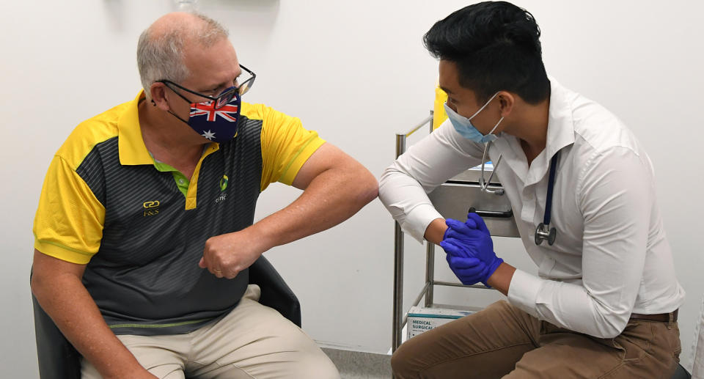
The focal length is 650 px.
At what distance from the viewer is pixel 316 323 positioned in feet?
8.52

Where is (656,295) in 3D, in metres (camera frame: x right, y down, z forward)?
(0.62, 0.22, 1.31)

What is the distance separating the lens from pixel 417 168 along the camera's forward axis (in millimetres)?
1627

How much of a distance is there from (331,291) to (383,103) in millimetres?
772

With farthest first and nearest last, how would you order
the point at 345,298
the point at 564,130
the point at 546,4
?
the point at 345,298 → the point at 546,4 → the point at 564,130

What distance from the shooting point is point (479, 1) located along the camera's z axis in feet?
6.93

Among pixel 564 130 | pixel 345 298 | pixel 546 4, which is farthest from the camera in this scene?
pixel 345 298

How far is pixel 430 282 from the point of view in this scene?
2.30 metres

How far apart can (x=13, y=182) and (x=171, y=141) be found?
143cm

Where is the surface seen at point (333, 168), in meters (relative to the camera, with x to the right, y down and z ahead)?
(-0.05, -0.05, 1.56)

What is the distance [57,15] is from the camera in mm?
2434

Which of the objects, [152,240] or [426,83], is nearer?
[152,240]

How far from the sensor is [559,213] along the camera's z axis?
133 centimetres

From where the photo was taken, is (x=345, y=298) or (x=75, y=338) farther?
(x=345, y=298)

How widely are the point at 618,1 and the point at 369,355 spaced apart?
5.09 ft

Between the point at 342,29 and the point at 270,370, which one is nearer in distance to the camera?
the point at 270,370

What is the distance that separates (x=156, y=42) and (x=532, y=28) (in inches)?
31.1

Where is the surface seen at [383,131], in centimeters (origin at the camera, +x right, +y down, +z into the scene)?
(11, -21, 231)

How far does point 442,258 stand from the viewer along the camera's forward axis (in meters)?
2.35

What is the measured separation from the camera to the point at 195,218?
1514 mm

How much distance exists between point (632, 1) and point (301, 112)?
1.16 metres

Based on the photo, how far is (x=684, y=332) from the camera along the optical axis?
7.17 feet

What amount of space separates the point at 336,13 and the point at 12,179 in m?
1.46
